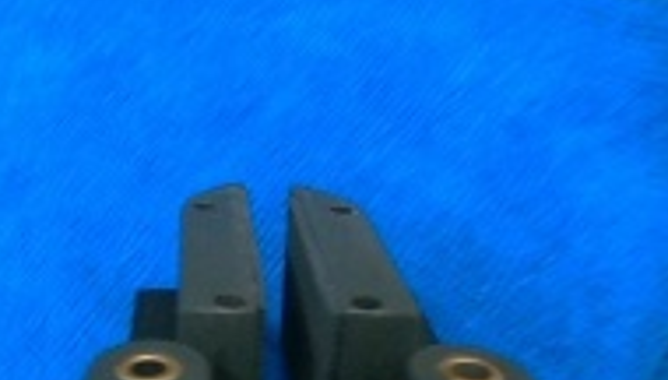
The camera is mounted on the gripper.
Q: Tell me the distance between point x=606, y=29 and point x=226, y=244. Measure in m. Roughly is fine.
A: approx. 0.10 m
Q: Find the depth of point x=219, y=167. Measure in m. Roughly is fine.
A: approx. 0.14 m
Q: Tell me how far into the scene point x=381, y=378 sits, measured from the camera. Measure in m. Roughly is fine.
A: approx. 0.08 m
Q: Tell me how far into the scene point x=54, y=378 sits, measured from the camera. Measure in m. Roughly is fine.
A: approx. 0.10 m
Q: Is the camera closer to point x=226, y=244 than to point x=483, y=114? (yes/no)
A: yes
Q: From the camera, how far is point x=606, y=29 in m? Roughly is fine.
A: approx. 0.16 m
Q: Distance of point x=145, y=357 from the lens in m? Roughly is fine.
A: approx. 0.07 m
